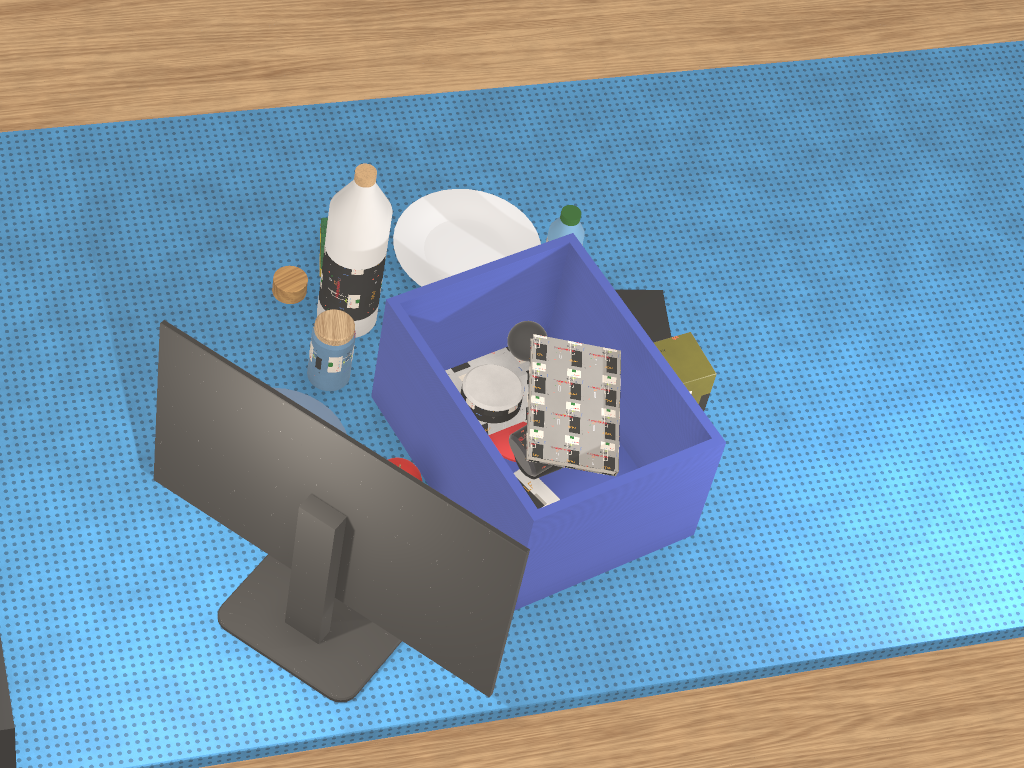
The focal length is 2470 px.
What's the range from the camera to the book seen at <573, 405>? Give it in feet. Round it.
Answer:
Depth: 11 feet.
What's the range from the camera to the can seen at <493, 393>? Give it in feet. Round it.
Answer:
Depth: 11 feet.
What's the range from the camera to the bottle seen at <356, 250>? Give it in feet. Round it.
Answer:
Depth: 11 feet.
What's the range from the camera to the point at <400, 742>? Give it in feet. Round it.
Answer:
Depth: 14 feet.
What's the range from the camera to the monitor seen at <329, 533>? Give it in feet. Round it.
Answer:
Depth: 10 feet.
What's the range from the camera to the point at <717, 555>? Give it in feet. Round it.
Answer:
Depth: 11 feet.
is the point at <786, 101> closer than 7 feet to the camera
Return a boolean.
Answer:
False
